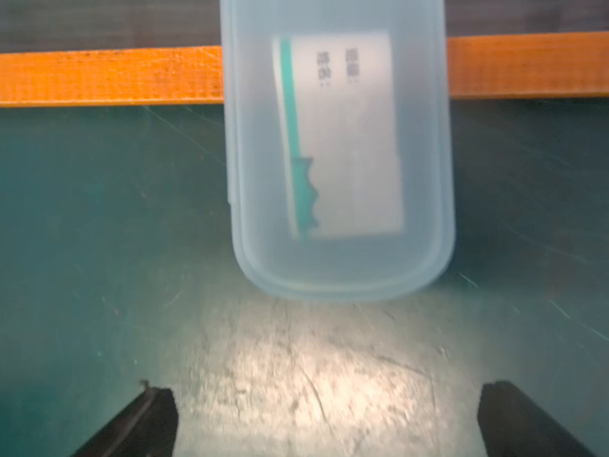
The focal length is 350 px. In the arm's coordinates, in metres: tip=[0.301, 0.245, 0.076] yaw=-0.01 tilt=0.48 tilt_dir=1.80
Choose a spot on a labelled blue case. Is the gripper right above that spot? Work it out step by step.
Labelled blue case: pixel (335, 134)
Going straight down, the gripper lands at: (347, 341)
Offset right in the picture ≈ -0.003 m
Offset up in the picture ≈ 0.078 m
Picture right, in the arm's axes = (cos(yaw), sin(yaw)) = (cos(-0.01), sin(-0.01)) = (1.000, -0.010)
Picture up, in the arm's axes = (-sin(yaw), cos(yaw)) = (0.010, 1.000)
Move = offset right * picture right + offset up * picture up = -0.003 * (1.000, -0.010) + 0.078 * (0.010, 1.000) = (-0.002, 0.078) m
New position = tip + move = (0.301, 0.245) + (-0.002, 0.078) = (0.299, 0.323) m
Distance to move = sqrt((-0.002)^2 + 0.078^2) = 0.078 m
Lined up (within 0.02 m)? 0.078 >= 0.02, so no
